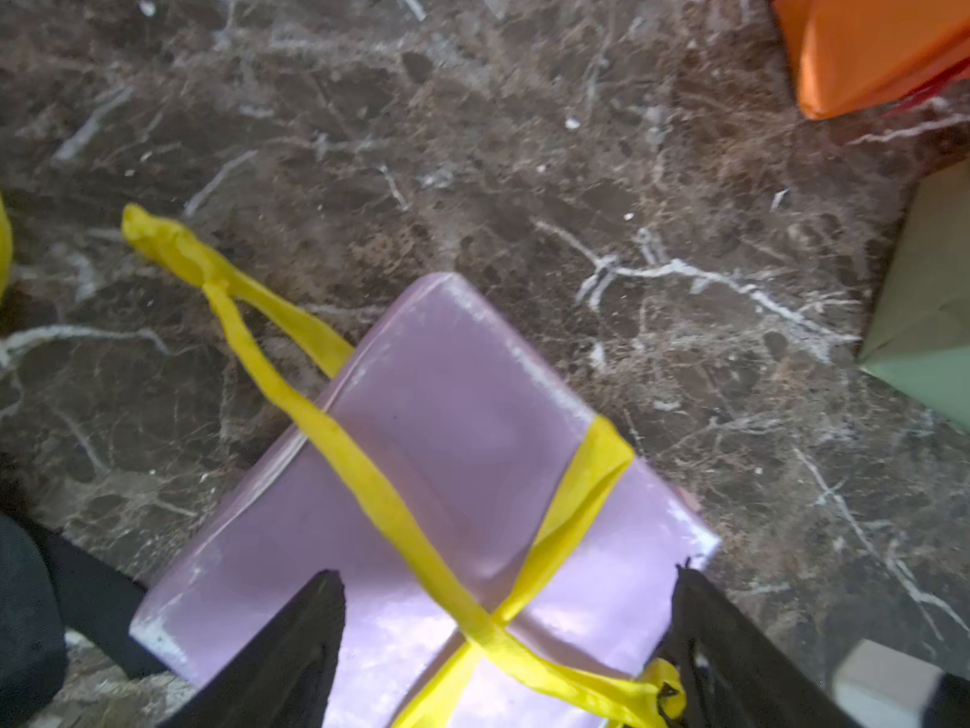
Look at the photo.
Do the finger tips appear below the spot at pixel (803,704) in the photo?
No.
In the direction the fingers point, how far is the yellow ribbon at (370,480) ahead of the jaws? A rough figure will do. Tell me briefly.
Estimated 1 inch.
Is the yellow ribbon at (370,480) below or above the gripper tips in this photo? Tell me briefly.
The yellow ribbon at (370,480) appears above the gripper tips in the photo.
